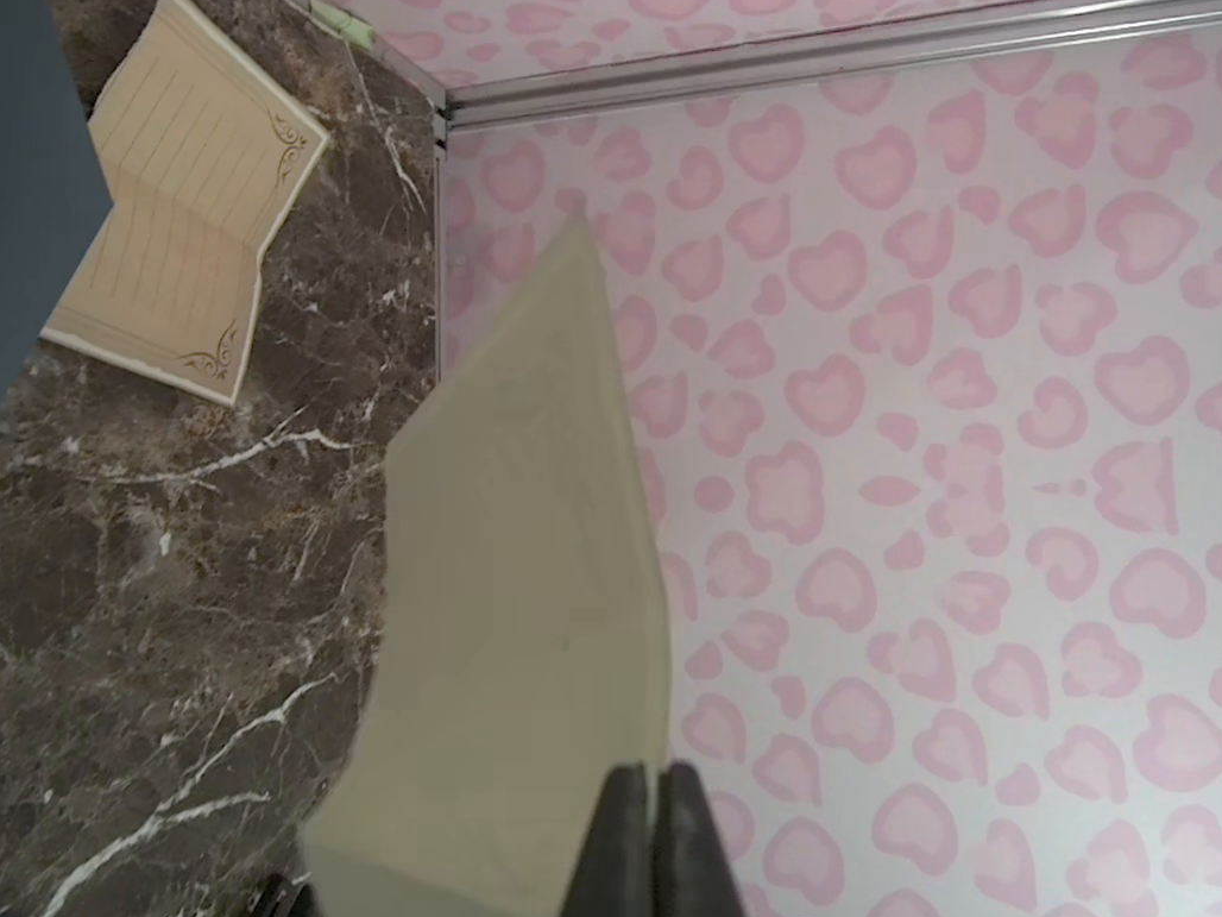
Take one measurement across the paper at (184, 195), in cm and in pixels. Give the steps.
Real size ≈ 18.2 cm
Opposite edges: (124, 366), (237, 50)
Size in pixels = √((237 − 124)² + (366 − 50)²) = 336 px
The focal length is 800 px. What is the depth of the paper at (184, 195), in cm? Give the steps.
Distance = focal length × real size / size in pixels = 800 × 18.2 / 336 = 43.3 cm
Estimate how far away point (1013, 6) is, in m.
0.676
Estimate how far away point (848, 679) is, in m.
0.721
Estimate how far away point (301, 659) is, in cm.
54.4
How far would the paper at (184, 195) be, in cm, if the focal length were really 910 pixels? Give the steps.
Distance = focal length × real size / size in pixels = 910 × 18.2 / 336 = 49.3 cm
